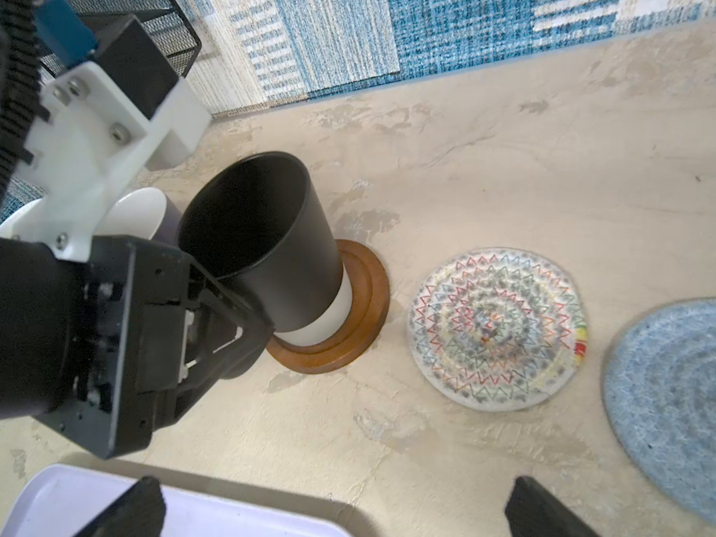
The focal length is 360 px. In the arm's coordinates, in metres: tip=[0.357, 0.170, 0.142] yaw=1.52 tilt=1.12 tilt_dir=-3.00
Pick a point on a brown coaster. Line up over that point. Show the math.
Brown coaster: at (364, 310)
Where the gripper would land: (418, 535)
Offset right in the picture ≈ -0.019 m
Offset up in the picture ≈ 0.130 m
Picture right, in the arm's axes = (cos(yaw), sin(yaw)) = (cos(1.52), sin(1.52)) = (0.051, 0.999)
Picture up, in the arm's axes = (-sin(yaw), cos(yaw)) = (-0.999, 0.051)
Move = offset right × picture right + offset up × picture up = -0.019 × (0.051, 0.999) + 0.130 × (-0.999, 0.051) = (-0.131, -0.012) m
New position = tip + move = (0.357, 0.170) + (-0.131, -0.012) = (0.226, 0.158) m
Length of the move = √((-0.131)² + (-0.012)²) = 0.132 m
Lined up already (within 0.02 m)? 0.132 ≥ 0.02, so no
